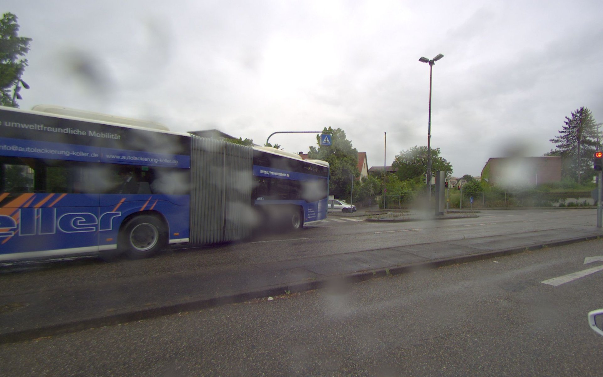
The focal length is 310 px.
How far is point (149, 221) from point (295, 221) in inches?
239

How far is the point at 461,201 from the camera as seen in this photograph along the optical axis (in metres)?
39.6

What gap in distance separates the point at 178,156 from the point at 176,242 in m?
2.00

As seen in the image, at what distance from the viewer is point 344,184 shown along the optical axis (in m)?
44.3

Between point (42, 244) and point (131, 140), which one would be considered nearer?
point (42, 244)

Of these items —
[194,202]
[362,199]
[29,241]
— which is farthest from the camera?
[362,199]

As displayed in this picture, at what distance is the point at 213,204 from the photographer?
8105 millimetres

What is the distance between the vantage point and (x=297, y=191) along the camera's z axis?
12.5 m

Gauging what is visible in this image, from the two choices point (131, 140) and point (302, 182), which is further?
point (302, 182)

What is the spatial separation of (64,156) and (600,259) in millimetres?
11562

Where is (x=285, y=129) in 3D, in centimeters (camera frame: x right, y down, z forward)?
(-136, -441, 2331)

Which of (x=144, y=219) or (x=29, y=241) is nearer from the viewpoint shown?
(x=29, y=241)

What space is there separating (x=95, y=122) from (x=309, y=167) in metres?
8.32

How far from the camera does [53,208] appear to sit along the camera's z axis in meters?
5.77

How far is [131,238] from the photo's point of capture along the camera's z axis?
6.70 metres

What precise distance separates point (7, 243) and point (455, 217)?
1893 centimetres

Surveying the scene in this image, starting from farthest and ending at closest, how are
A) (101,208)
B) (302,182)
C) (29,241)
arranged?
(302,182), (101,208), (29,241)

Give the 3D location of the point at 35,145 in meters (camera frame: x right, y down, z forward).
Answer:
(-4.82, -0.78, 5.55)

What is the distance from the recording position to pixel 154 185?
23.3ft

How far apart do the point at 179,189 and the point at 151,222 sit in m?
0.99

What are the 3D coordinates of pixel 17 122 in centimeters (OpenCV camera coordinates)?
(-496, -115, 536)

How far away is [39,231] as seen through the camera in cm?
561

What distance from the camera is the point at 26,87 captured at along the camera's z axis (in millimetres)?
5410
